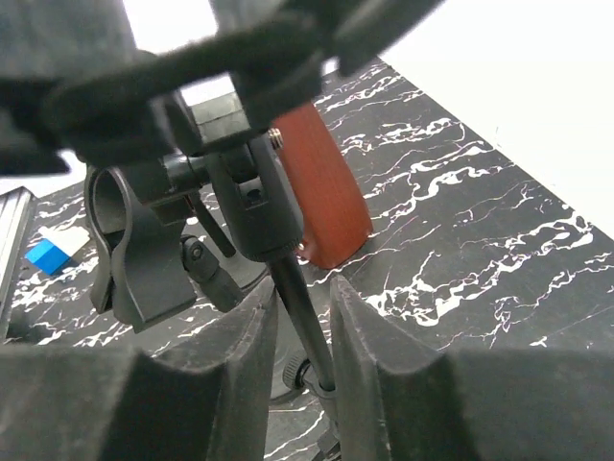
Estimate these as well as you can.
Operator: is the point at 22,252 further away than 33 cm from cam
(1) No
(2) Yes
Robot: 2
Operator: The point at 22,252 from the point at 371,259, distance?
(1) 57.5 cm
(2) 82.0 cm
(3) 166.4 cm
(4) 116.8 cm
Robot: 1
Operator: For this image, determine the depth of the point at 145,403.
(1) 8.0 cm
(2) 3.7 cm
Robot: 2
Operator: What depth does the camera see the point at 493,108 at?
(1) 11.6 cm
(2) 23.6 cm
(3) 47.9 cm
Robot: 3
